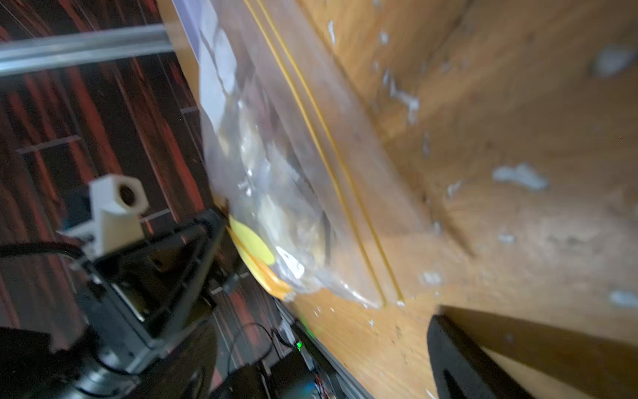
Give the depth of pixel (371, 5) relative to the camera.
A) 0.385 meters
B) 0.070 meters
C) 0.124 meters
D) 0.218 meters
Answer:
B) 0.070 meters
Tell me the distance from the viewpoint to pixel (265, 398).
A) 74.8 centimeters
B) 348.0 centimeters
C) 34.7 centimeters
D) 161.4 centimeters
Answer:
C) 34.7 centimeters
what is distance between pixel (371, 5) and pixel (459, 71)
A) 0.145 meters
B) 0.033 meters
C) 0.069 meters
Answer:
B) 0.033 meters
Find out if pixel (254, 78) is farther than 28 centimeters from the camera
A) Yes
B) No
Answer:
B) No
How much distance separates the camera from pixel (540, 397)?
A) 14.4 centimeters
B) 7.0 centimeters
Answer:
B) 7.0 centimeters
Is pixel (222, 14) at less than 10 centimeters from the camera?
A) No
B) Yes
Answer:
A) No
